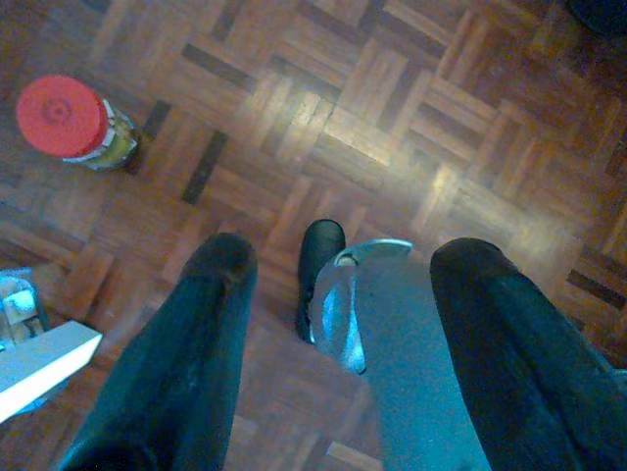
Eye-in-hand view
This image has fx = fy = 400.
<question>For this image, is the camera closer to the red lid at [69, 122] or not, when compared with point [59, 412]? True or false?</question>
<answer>true</answer>
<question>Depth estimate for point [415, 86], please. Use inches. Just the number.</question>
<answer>26.0</answer>
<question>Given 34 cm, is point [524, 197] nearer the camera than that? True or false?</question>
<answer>false</answer>
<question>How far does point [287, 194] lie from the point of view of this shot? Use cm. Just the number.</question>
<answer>64.9</answer>
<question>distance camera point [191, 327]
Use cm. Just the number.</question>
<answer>6.3</answer>
